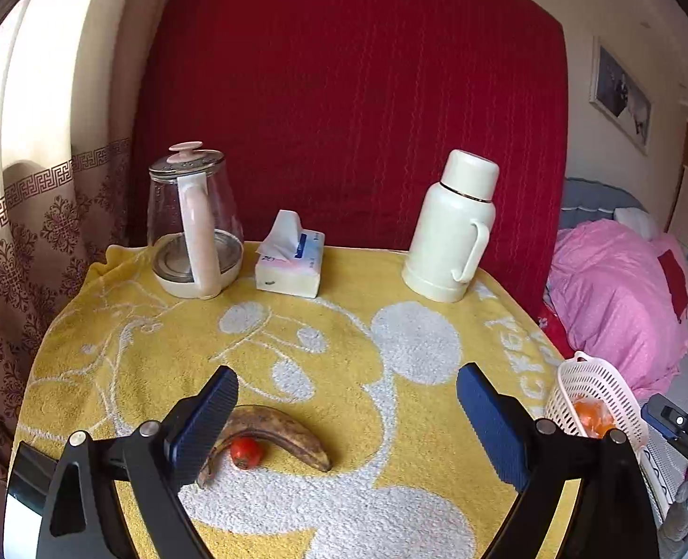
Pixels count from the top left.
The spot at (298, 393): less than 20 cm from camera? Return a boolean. False
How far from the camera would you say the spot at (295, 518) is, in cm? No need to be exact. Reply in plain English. The estimated depth of the spot at (295, 518) from the camera is 18 cm.
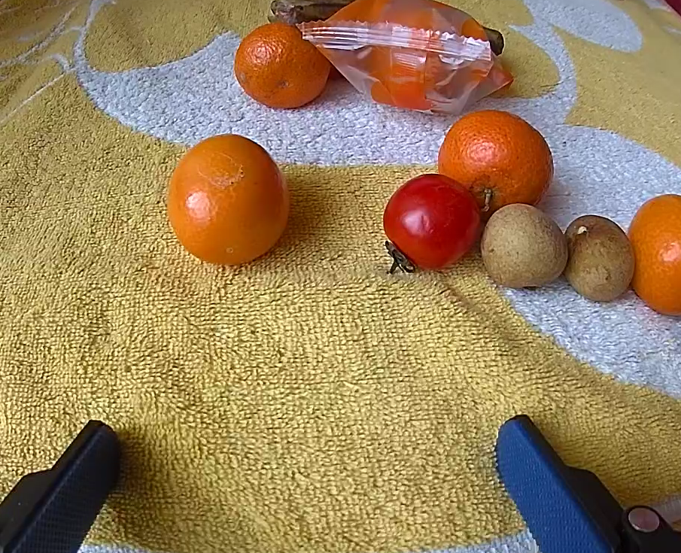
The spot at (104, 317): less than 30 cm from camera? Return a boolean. True
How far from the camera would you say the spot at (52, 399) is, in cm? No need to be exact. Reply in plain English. The estimated depth of the spot at (52, 399) from the camera is 11 cm.
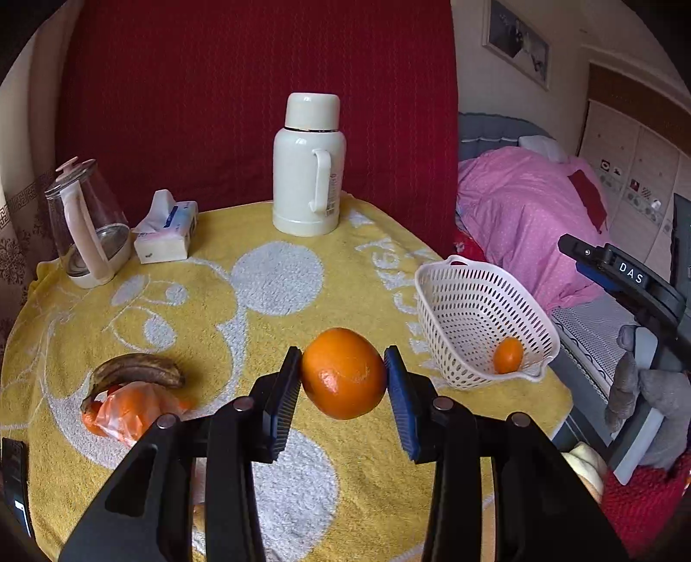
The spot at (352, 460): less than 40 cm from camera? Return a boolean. True
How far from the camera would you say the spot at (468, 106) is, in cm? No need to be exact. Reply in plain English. The estimated depth of the spot at (468, 106) from the camera is 121 cm.
